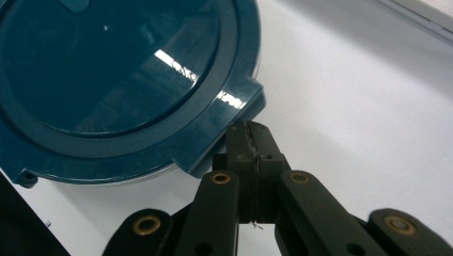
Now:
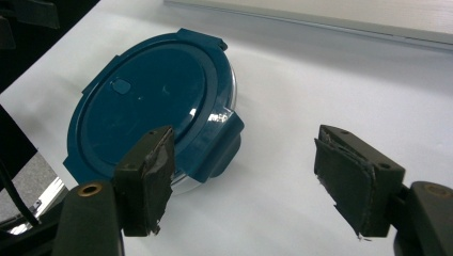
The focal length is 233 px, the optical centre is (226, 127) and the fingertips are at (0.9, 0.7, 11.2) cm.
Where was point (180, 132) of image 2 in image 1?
[177, 101]
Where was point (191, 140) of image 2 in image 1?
[193, 117]
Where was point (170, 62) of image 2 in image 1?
out of view
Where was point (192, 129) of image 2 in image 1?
[194, 98]
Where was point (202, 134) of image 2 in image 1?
[210, 112]
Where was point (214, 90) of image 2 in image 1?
[231, 43]
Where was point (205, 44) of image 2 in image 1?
out of view
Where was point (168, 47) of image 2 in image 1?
out of view
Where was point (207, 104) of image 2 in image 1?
[220, 63]
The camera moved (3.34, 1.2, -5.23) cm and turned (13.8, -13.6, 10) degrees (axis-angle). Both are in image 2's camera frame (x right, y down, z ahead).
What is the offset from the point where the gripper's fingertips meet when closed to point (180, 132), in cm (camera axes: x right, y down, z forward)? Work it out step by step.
Same point in image 1: (177, 101)
Lens distortion: small
Corrected for the turn = (177, 101) rotated by (-13.8, 13.6, -10) degrees = (234, 161)
Shift in x = 234 - 180 = 54 px
Pixels from centre = 234 - 226 = 8 px
Depth = (focal length * move right - pixels from centre * move ahead) / shift = (233 * 3.34 - 8 * (-5.23)) / 54 = (778.22 - (-41.84)) / 54 = 820.06 / 54 = 15.2 cm
Right of the camera = (x - centre x) * depth / focal length = (180 - 226) * 15.2 / 233 = -3.0 cm
Down from the camera = (y - centre y) * depth / focal length = (132 - 127) * 15.2 / 233 = 0.3 cm
Offset = (right, down, depth) - fingertips = (-3.0, 0.3, 15.2) - (0.9, 0.7, 11.2) = (-3.9, -0.4, 4.0) cm
Between the fingers? no
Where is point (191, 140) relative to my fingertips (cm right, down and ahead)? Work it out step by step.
Same point in image 1: (193, 117)
Lens distortion: small
Corrected for the turn = (193, 117) rotated by (-13.8, 13.6, -10) degrees = (252, 175)
Shift in x = 252 - 191 = 61 px
Pixels from centre = 252 - 226 = 26 px
Depth = (focal length * move right - pixels from centre * move ahead) / shift = (233 * 3.34 - 26 * (-5.23)) / 61 = (778.22 - (-135.98)) / 61 = 914.2 / 61 = 15.0 cm
Right of the camera = (x - centre x) * depth / focal length = (191 - 226) * 15.0 / 233 = -2.3 cm
Down from the camera = (y - centre y) * depth / focal length = (140 - 127) * 15.0 / 233 = 0.8 cm
Offset = (right, down, depth) - fingertips = (-2.3, 0.8, 15.0) - (0.9, 0.7, 11.2) = (-3.2, 0.1, 3.8) cm
Between the fingers? no
